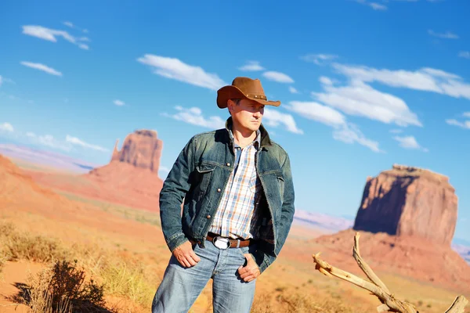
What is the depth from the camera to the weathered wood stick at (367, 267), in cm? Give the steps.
Edges: (357, 232), (390, 294)
Physical size across the line of sight ~ 40.6 cm
Size in the image = sqrt((390 - 357)**2 + (294 - 232)**2) = 70 px
Focal length ~ 500 px
Distance from the camera = focal length * physical size / size in the image = 500 * 40.6 / 70 = 290.0 cm
